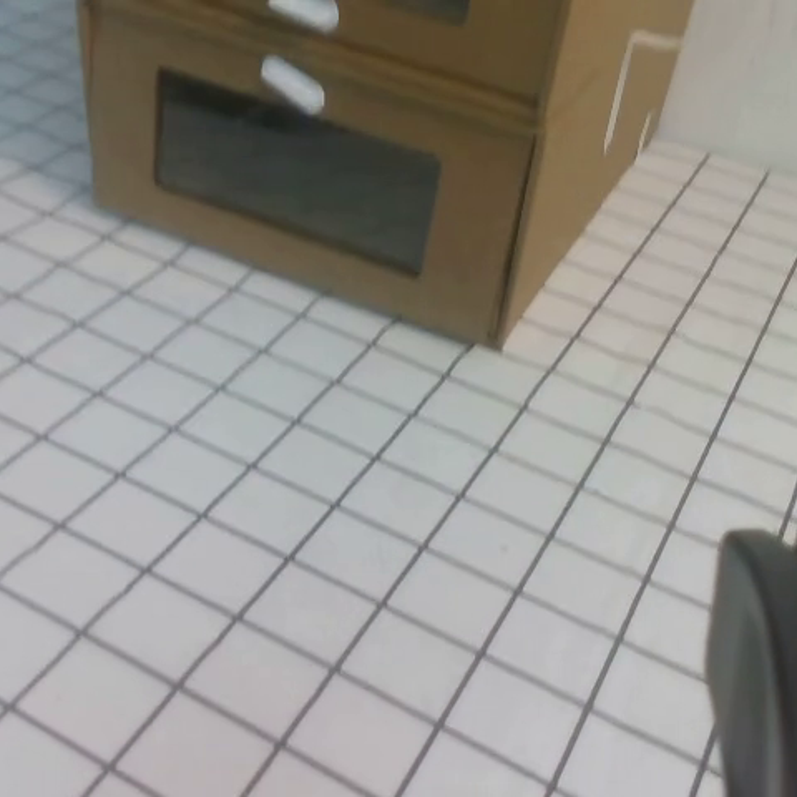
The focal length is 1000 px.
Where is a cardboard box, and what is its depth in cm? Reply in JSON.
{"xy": [439, 191], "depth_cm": 53.5}
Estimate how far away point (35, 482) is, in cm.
47.1
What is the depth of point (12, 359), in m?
0.537
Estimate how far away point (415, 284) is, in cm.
57.3
